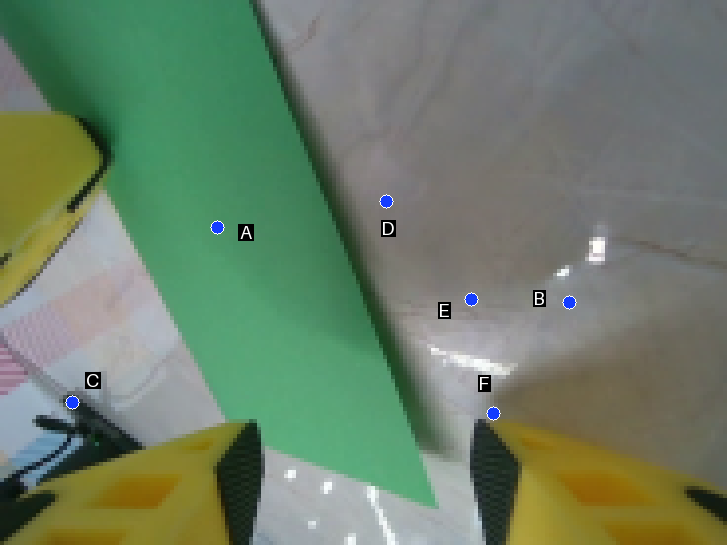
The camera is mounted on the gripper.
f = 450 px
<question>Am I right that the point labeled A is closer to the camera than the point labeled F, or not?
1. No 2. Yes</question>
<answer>1</answer>
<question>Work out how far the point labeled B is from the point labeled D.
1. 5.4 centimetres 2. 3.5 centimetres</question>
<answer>2</answer>
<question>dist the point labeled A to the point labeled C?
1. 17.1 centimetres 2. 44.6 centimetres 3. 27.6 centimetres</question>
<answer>2</answer>
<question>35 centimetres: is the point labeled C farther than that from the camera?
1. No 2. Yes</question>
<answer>2</answer>
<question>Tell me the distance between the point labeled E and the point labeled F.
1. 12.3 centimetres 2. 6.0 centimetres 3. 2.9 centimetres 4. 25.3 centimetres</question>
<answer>3</answer>
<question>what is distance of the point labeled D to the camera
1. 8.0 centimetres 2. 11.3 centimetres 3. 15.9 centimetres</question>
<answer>1</answer>
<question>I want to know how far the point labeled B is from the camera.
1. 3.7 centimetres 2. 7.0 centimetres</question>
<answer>2</answer>
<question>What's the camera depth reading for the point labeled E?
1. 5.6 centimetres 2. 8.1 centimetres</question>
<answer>2</answer>
